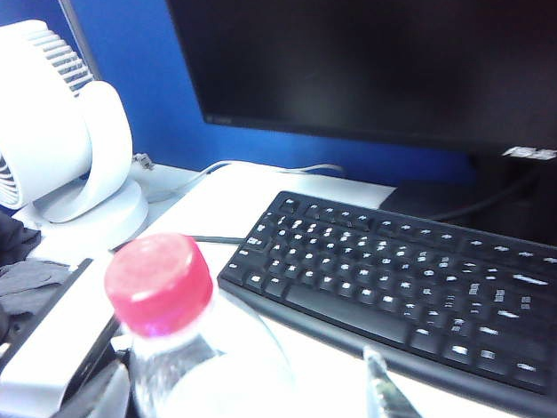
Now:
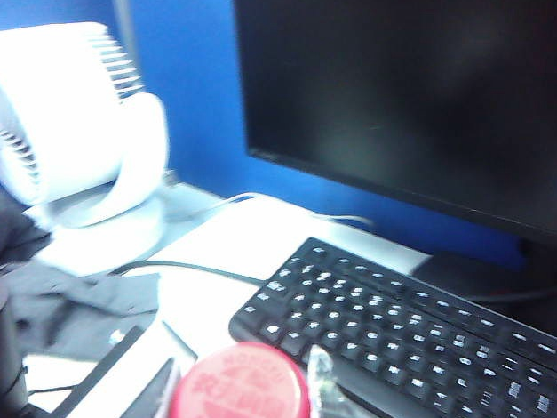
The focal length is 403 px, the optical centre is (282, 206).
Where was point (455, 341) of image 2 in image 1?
[419, 257]
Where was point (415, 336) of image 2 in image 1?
[383, 260]
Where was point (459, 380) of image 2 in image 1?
[425, 290]
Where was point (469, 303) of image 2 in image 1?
[430, 222]
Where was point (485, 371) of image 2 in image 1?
[447, 278]
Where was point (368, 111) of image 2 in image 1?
[303, 60]
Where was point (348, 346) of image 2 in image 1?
[325, 280]
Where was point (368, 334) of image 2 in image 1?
[341, 267]
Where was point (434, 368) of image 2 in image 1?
[402, 284]
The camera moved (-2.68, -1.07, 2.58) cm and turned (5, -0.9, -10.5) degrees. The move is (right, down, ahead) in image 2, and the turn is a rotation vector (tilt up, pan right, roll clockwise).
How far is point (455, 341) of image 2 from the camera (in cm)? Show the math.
In image 1: (419, 257)
Lens distortion: small
Without the rotation = (419, 257) rotated by (-5, 0.9, 10.5) degrees = (413, 319)
Parallax in x = 413 − 455 = -42 px
Pixels from centre = 413 − 282 = 131 px
Depth = (focal length × move right − pixels from centre × move ahead) ÷ parallax = (403 × (-2.68) − 131 × 2.58) ÷ (-42) = (-1080.04 − 337.98) ÷ (-42) = -1418.02 ÷ (-42) = 33.8 cm
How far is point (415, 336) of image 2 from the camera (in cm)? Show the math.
In image 1: (383, 260)
Lens distortion: small
Without the rotation = (383, 260) rotated by (-5, 0.9, 10.5) degrees = (377, 315)
Parallax in x = 377 − 415 = -38 px
Pixels from centre = 377 − 282 = 95 px
Depth = (focal length × move right − pixels from centre × move ahead) ÷ parallax = (403 × (-2.68) − 95 × 2.58) ÷ (-38) = (-1080.04 − 245.1) ÷ (-38) = -1325.14 ÷ (-38) = 34.9 cm
